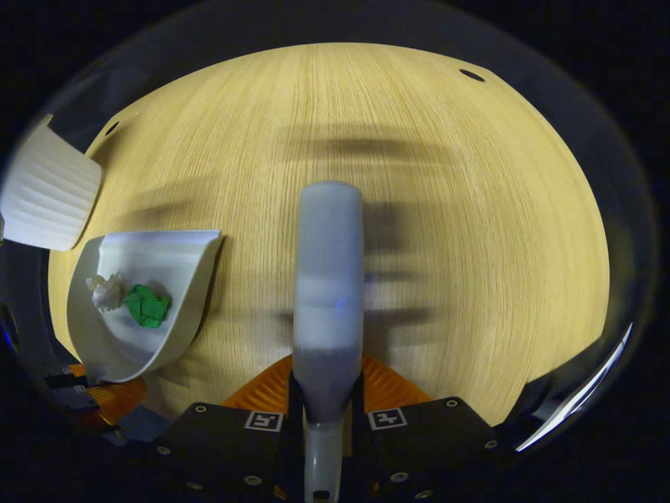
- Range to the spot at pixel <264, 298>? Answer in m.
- 0.153 meters
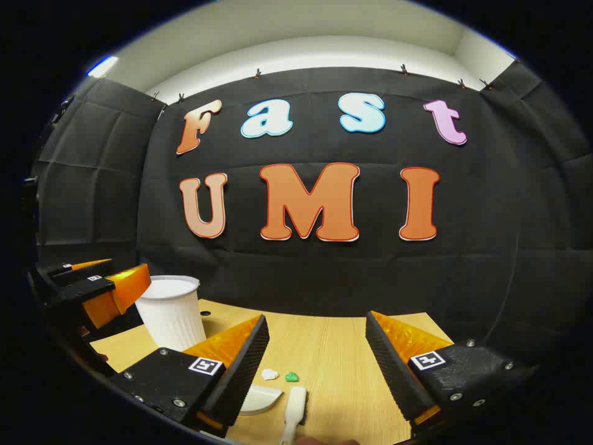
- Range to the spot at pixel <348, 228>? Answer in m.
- 0.586 meters
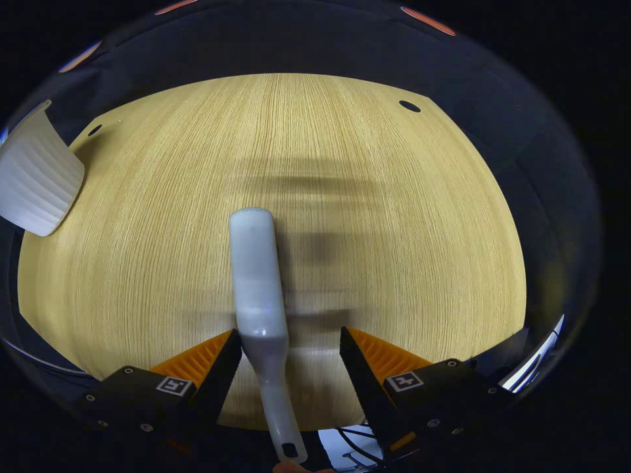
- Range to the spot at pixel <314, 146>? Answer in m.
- 0.243 meters
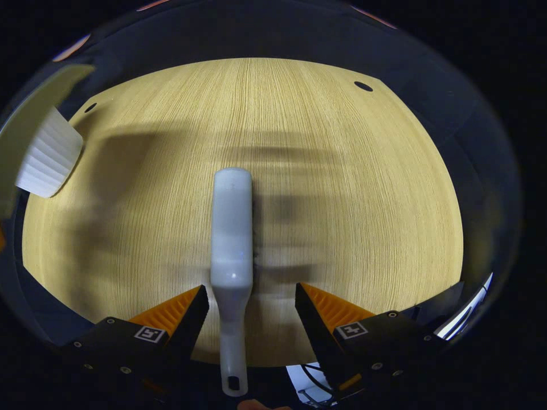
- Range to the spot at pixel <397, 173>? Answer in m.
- 0.230 meters
